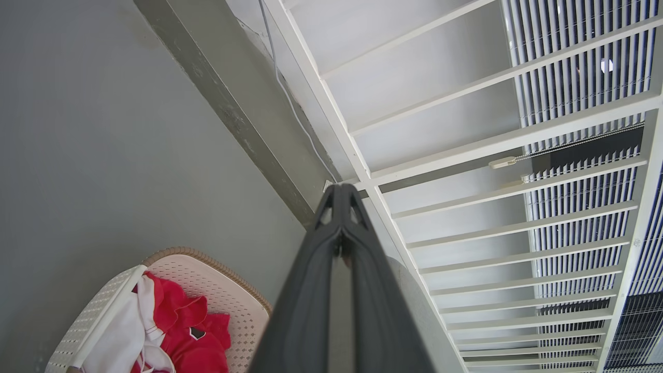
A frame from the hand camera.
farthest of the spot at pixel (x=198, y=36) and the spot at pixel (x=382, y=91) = The spot at pixel (x=382, y=91)
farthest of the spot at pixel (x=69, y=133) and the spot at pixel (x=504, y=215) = The spot at pixel (x=504, y=215)
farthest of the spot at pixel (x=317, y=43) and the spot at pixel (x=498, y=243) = The spot at pixel (x=498, y=243)
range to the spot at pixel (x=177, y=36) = 0.554 m
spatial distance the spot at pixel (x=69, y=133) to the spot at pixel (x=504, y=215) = 1.370 m
